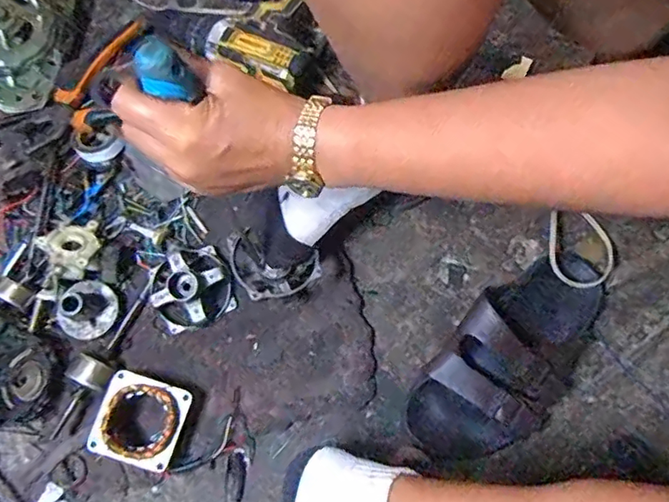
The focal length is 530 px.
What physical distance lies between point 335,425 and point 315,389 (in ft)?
0.133

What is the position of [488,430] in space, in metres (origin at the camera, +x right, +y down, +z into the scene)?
(0.146, 0.170, 0.505)

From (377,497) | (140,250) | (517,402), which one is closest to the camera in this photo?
(377,497)

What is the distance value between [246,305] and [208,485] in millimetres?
178

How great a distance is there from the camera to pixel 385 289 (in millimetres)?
566

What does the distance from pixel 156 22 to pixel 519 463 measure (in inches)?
24.45

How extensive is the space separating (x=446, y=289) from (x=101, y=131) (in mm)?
416

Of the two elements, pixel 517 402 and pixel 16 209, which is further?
pixel 16 209

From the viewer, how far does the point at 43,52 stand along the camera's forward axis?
58.1cm

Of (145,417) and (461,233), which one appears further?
(461,233)

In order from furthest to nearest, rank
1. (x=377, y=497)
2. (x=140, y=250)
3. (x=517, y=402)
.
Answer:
(x=140, y=250)
(x=517, y=402)
(x=377, y=497)

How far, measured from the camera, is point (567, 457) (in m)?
0.510

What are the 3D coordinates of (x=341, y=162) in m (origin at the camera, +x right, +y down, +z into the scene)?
(0.004, -0.054, 0.326)

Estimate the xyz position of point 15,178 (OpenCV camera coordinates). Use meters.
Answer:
(-0.354, -0.080, 0.589)

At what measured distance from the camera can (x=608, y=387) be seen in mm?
534

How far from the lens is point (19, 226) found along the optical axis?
57.1 cm

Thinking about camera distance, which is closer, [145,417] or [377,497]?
[377,497]

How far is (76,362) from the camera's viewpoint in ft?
1.663

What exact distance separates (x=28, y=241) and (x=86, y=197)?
0.242ft

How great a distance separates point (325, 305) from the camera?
1.829ft

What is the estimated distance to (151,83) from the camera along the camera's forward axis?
303 millimetres

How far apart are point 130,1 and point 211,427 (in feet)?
1.679

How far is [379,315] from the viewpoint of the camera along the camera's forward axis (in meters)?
0.559
